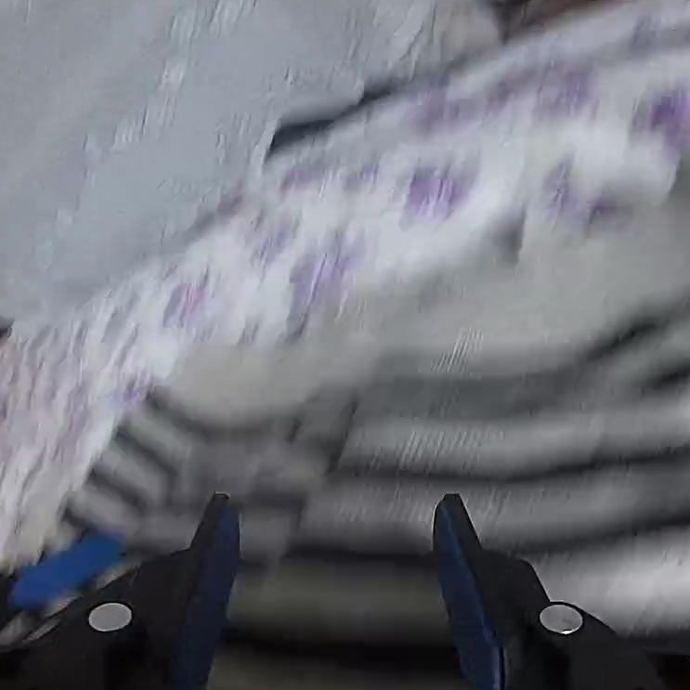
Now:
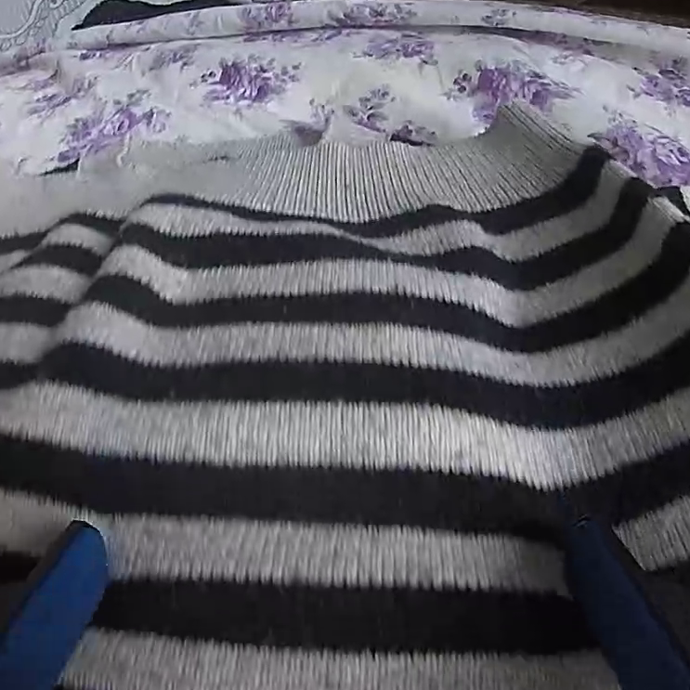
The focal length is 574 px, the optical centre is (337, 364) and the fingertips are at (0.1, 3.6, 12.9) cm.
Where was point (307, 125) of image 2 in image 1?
[505, 225]
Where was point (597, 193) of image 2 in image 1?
out of view
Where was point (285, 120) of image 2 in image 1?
[484, 224]
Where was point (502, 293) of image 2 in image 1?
out of view
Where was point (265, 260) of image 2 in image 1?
[488, 423]
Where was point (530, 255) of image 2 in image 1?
out of view
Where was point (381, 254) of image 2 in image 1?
[591, 403]
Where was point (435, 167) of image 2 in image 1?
[632, 266]
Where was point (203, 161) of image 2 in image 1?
[419, 297]
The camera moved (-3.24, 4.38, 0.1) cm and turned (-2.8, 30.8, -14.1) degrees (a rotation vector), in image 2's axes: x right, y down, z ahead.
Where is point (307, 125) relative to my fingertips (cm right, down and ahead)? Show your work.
In image 1: (505, 225)
Lens distortion: too large to triangulate
Depth by eye ~ 28.4 cm
Right of the camera ~ -1.6 cm
Down from the camera ~ -12.6 cm
From the fingertips = (right, down, depth) - fingertips = (-1.6, -12.6, 28.4) - (0.1, 3.6, 12.9) = (-1.7, -16.2, 15.5) cm
Between the fingers? no
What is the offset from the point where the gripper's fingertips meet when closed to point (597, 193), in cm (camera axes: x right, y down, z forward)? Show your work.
In image 1: out of view, so can't triangulate
Depth by eye ~ 17.9 cm
Right of the camera ~ 9.1 cm
Down from the camera ~ -6.0 cm
From the fingertips = (right, down, depth) - fingertips = (9.1, -6.0, 17.9) - (0.1, 3.6, 12.9) = (9.0, -9.6, 5.0) cm
Between the fingers? no
